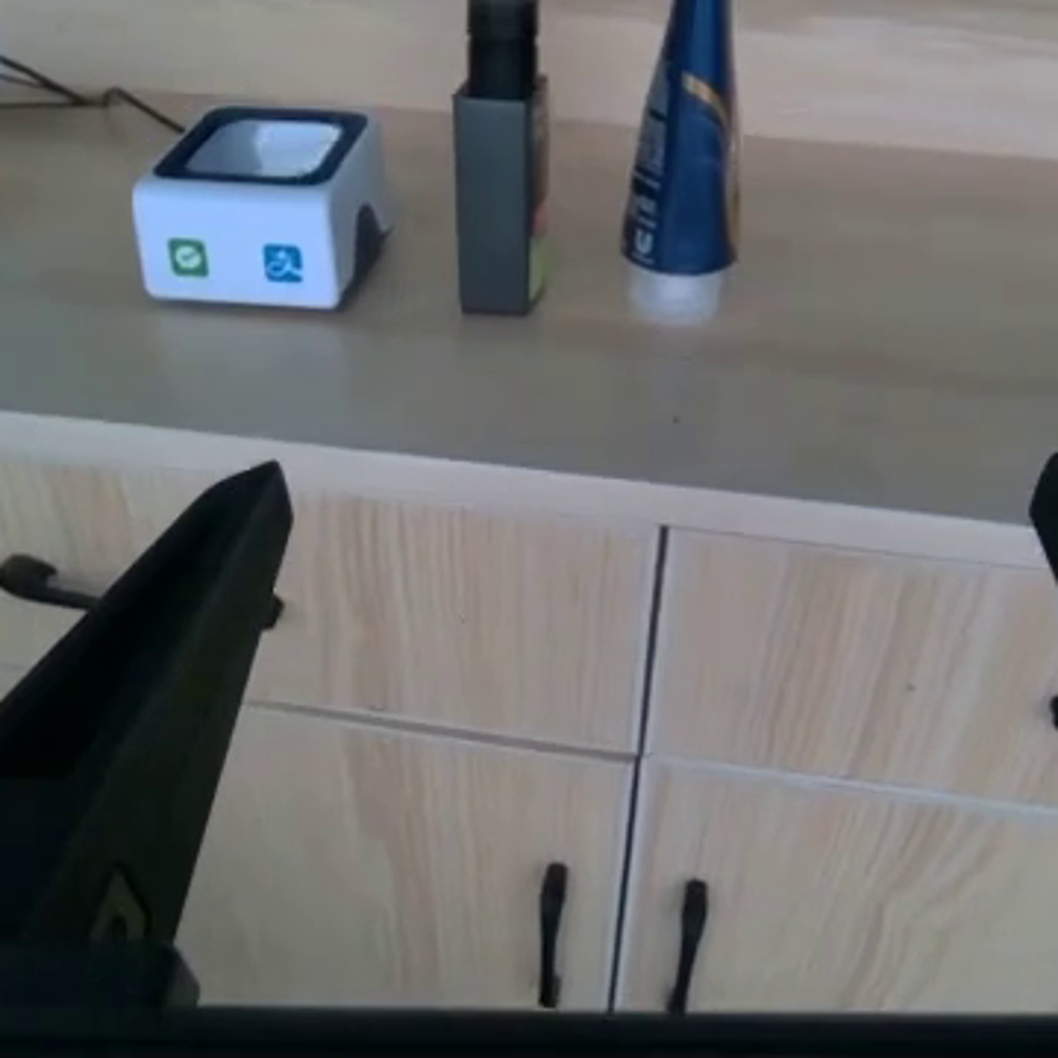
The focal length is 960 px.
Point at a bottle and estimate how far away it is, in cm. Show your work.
Position in the image: (501, 104)
Edges: (456, 157), (545, 157)
Apparent size = 545 − 456 = 89 px
Actual size ≈ 3.9 cm
Distance from the camera = focal length × actual size ÷ apparent size = 960 × 3.9 ÷ 89 = 42.1 cm
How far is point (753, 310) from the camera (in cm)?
45.2
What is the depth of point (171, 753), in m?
0.087
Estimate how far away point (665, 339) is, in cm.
42.6
